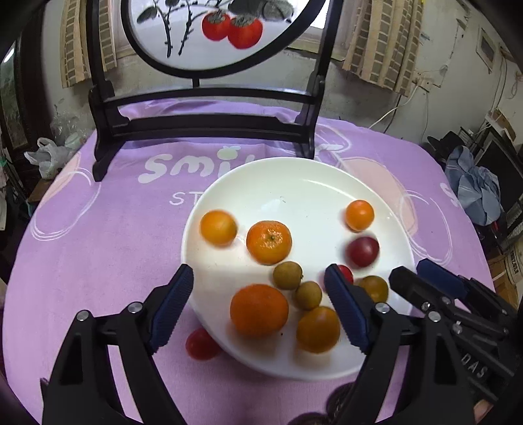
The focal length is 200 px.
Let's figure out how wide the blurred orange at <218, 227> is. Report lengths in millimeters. 37 millimeters
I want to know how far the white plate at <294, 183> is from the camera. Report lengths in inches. 10.2 inches
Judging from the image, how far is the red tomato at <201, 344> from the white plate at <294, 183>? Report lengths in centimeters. 21.3 centimeters
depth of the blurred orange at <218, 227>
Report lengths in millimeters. 182 millimeters
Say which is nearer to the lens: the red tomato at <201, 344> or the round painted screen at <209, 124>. the red tomato
